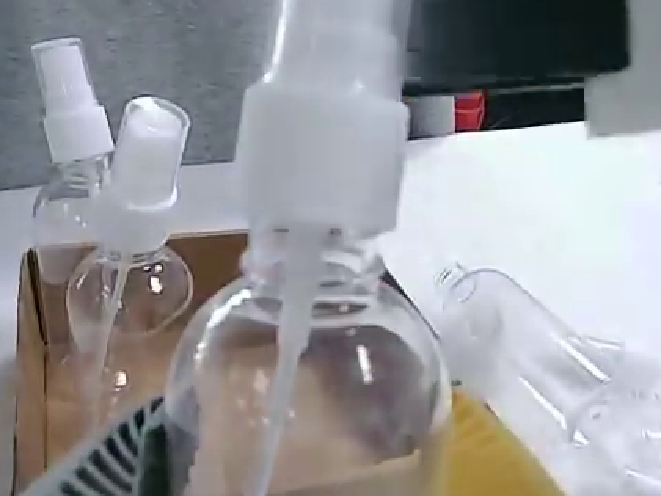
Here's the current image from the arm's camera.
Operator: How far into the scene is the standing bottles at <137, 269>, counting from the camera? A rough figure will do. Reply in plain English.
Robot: Roughly 233 mm.
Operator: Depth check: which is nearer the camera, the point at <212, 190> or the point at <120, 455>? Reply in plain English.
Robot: It's the point at <120, 455>.
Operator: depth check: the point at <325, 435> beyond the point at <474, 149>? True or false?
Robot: False.
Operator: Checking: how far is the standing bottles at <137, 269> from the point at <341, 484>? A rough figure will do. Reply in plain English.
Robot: approx 151 mm
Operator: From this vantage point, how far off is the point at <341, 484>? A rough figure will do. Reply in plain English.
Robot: Approximately 99 mm.
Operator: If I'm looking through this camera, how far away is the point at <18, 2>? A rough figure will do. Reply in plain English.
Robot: Around 392 mm.
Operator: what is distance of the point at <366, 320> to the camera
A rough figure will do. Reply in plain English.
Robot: Depth: 102 mm.
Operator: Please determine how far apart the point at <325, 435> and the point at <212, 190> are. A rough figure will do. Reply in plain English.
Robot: Somewhere around 412 mm.
